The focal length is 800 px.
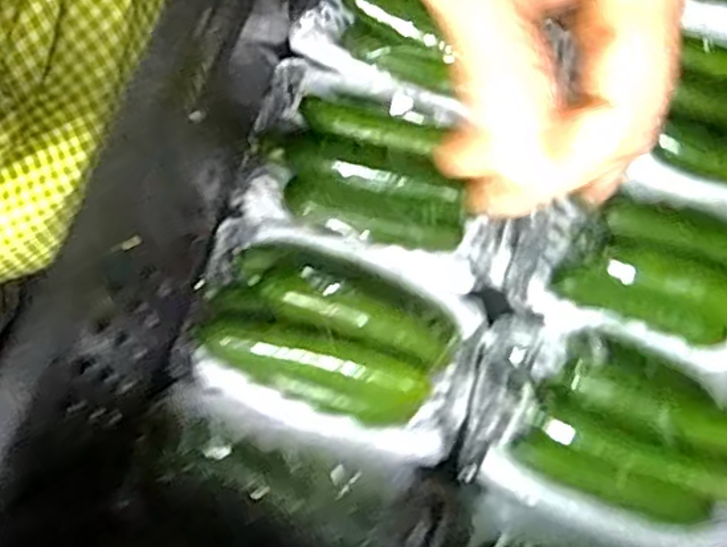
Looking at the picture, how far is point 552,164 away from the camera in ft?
0.681

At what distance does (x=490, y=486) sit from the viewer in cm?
47.5

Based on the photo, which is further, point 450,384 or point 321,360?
point 450,384

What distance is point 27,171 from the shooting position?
1.668ft

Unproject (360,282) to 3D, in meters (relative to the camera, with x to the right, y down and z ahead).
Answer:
(-0.002, 0.005, 0.474)

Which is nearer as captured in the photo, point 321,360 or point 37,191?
point 321,360

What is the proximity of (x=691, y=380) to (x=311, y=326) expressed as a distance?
0.232 metres

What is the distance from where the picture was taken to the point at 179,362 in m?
0.490

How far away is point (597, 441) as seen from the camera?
1.497 ft

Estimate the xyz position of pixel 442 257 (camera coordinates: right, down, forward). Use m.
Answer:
(0.051, -0.010, 0.511)

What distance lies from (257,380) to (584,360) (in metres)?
0.189

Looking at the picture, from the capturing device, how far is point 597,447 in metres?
0.457

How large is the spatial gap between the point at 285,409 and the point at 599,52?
318 mm

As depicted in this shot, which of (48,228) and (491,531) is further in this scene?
(48,228)

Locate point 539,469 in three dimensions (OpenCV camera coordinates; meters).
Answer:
(0.103, 0.115, 0.471)

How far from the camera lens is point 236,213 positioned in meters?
0.519

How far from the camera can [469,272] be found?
51.2 centimetres

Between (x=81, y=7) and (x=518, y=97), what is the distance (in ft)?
1.057

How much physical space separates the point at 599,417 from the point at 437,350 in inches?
3.88

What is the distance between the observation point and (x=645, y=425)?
448mm

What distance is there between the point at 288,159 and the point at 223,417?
159mm
